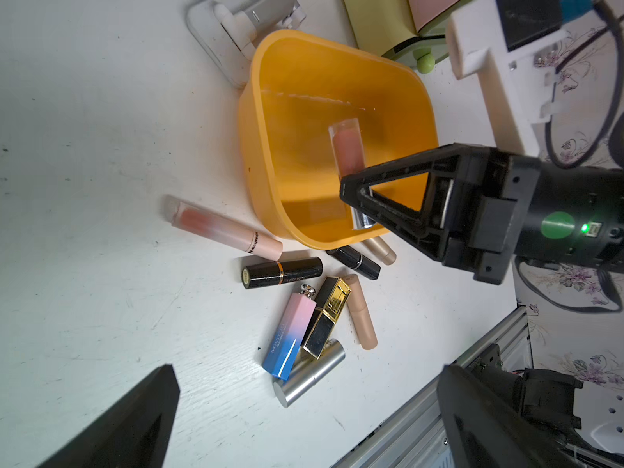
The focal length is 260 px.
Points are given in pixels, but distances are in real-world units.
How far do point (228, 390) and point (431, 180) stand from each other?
0.717 ft

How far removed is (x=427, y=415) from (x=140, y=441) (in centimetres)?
42.7

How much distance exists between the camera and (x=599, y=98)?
21.05 inches

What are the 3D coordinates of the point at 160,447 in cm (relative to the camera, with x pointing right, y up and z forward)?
(-4.9, -6.5, 8.7)

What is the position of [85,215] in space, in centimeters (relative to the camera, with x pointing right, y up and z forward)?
(-14.9, 1.2, 17.5)

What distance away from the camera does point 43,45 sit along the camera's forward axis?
16.7 centimetres

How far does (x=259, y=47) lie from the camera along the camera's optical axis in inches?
7.23

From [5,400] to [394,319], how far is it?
0.353 meters

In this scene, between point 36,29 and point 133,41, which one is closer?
point 36,29

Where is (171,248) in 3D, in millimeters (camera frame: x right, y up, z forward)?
(-108, -10, 203)

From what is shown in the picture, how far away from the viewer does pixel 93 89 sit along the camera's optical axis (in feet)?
0.593

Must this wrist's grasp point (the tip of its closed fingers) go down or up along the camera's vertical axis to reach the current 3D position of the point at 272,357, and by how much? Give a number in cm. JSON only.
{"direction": "down", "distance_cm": 5.3}

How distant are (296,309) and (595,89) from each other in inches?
30.02

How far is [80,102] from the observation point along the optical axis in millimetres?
177

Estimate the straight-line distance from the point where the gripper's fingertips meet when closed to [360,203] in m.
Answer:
0.115

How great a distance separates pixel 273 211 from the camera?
0.194 metres

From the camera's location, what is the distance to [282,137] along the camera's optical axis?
0.862ft

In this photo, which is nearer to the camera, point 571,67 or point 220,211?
point 220,211

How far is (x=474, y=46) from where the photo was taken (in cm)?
13.2

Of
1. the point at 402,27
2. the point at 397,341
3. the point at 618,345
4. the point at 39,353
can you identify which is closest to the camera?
the point at 39,353

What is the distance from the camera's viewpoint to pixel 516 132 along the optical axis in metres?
0.133

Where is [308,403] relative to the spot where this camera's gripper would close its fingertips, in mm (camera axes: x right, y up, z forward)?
(-5, -112, 173)

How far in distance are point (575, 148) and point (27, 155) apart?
0.872 metres

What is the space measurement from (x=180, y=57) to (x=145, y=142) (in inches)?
2.96

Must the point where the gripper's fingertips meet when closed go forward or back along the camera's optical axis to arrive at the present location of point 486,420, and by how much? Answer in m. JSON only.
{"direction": "back", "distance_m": 0.027}

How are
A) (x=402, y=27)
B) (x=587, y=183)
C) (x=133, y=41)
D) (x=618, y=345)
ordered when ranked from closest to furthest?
(x=587, y=183) < (x=133, y=41) < (x=402, y=27) < (x=618, y=345)

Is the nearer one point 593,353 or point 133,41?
point 133,41
